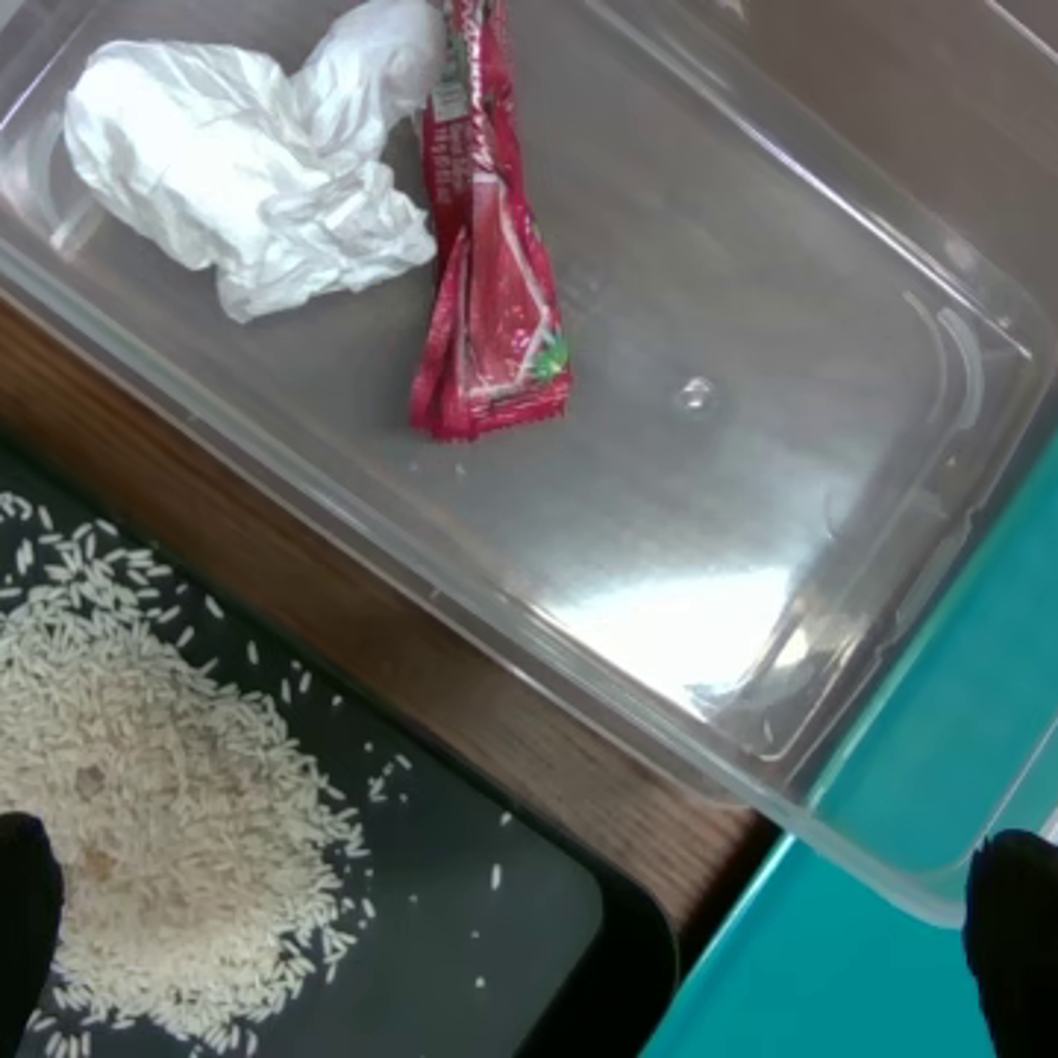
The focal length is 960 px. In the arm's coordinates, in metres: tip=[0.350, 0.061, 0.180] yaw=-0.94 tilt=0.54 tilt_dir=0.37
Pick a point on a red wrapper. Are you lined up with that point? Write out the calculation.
Red wrapper: at (498, 371)
Going straight down, the gripper lands at: (416, 690)
Offset right in the picture ≈ 0.017 m
Offset up in the picture ≈ 0.086 m
Picture right, in the arm's axes = (cos(yaw), sin(yaw)) = (cos(-0.94), sin(-0.94)) = (0.590, -0.808)
Picture up, in the arm's axes = (-sin(yaw), cos(yaw)) = (0.808, 0.590)
Move = offset right × picture right + offset up × picture up = 0.017 × (0.590, -0.808) + 0.086 × (0.808, 0.590) = (0.080, 0.037) m
Goal = tip + move = (0.350, 0.061) + (0.080, 0.037) = (0.430, 0.098) m
Length of the move = √(0.080² + 0.037²) = 0.088 m
Lined up (within 0.02 m)? 0.088 ≥ 0.02, so no
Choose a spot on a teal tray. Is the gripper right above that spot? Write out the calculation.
Teal tray: at (830, 974)
Going straight down, the gripper lands at: (416, 690)
Offset right in the picture ≈ 0.127 m
Offset up in the picture ≈ -0.086 m
Picture right, in the arm's axes = (cos(yaw), sin(yaw)) = (cos(-0.94), sin(-0.94)) = (0.590, -0.808)
Picture up, in the arm's axes = (-sin(yaw), cos(yaw)) = (0.808, 0.590)
Move = offset right × picture right + offset up × picture up = 0.127 × (0.590, -0.808) + (-0.086) × (0.808, 0.590) = (0.005, -0.153) m
Goal = tip + move = (0.350, 0.061) + (0.005, -0.153) = (0.355, -0.092) m
Length of the move = √(0.005² + (-0.153)²) = 0.153 m
Lined up (within 0.02 m)? 0.153 ≥ 0.02, so no
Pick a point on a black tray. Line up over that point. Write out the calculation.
Black tray: at (562, 938)
Going straight down, the gripper lands at: (416, 690)
Offset right in the picture ≈ 0.044 m
Offset up in the picture ≈ -0.073 m
Picture right, in the arm's axes = (cos(yaw), sin(yaw)) = (cos(-0.94), sin(-0.94)) = (0.590, -0.808)
Picture up, in the arm's axes = (-sin(yaw), cos(yaw)) = (0.808, 0.590)
Move = offset right × picture right + offset up × picture up = 0.044 × (0.590, -0.808) + (-0.073) × (0.808, 0.590) = (-0.033, -0.079) m
Goal = tip + move = (0.350, 0.061) + (-0.033, -0.079) = (0.317, -0.018) m
Length of the move = √((-0.033)² + (-0.079)²) = 0.086 m
Lined up already (within 0.02 m)? 0.086 ≥ 0.02, so no
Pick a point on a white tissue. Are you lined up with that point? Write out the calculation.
White tissue: at (224, 148)
Going straight down, the gripper lands at: (416, 690)
Offset right in the picture ≈ -0.050 m
Offset up in the picture ≈ 0.130 m
Picture right, in the arm's axes = (cos(yaw), sin(yaw)) = (cos(-0.94), sin(-0.94)) = (0.590, -0.808)
Picture up, in the arm's axes = (-sin(yaw), cos(yaw)) = (0.808, 0.590)
Move = offset right × picture right + offset up × picture up = -0.050 × (0.590, -0.808) + 0.130 × (0.808, 0.590) = (0.076, 0.117) m
Goal = tip + move = (0.350, 0.061) + (0.076, 0.117) = (0.426, 0.178) m
Length of the move = √(0.076² + 0.117²) = 0.140 m
Lined up (within 0.02 m)? 0.140 ≥ 0.02, so no
